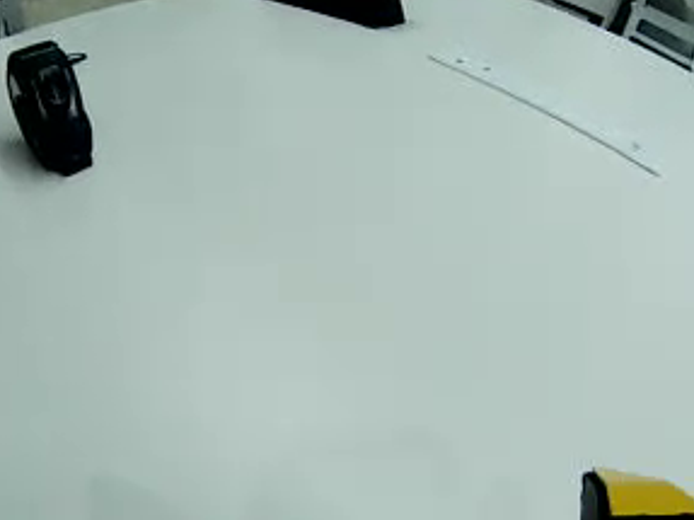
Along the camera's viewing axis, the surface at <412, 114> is 47.2 centimetres out.
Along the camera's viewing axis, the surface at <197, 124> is 40.9 centimetres out.
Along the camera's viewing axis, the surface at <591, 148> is 48.4 centimetres out.
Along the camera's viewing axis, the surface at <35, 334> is 23.3 centimetres out.
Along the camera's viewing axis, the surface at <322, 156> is 39.4 centimetres out.
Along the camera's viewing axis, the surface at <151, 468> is 19.7 centimetres out.
